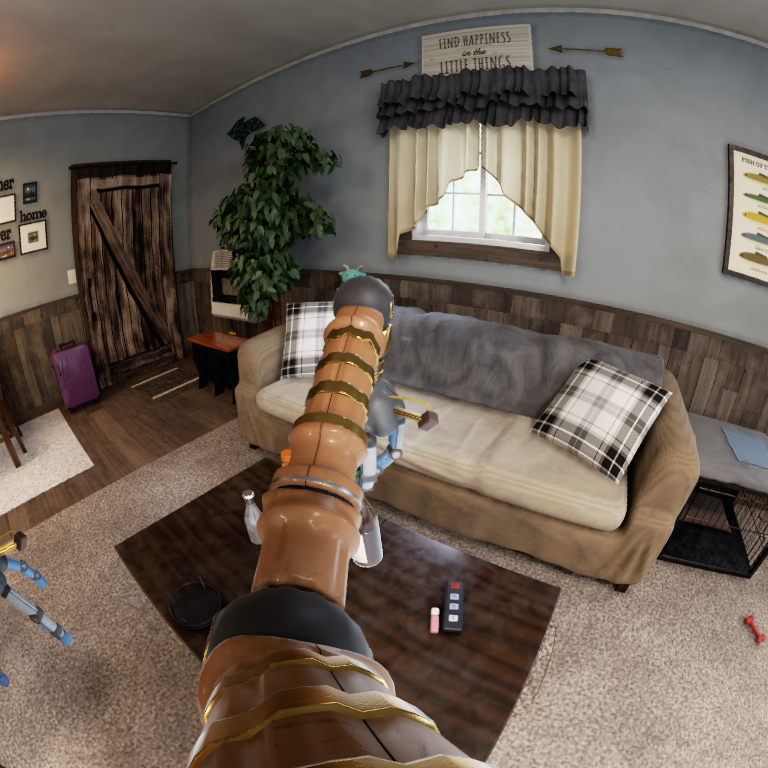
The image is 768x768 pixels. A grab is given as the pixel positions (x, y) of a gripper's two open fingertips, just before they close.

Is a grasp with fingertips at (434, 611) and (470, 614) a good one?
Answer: No

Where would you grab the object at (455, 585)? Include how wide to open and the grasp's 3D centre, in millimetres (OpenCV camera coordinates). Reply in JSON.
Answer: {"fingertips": [[438, 604], [468, 606]], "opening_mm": 69, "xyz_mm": [157, 500, 717]}

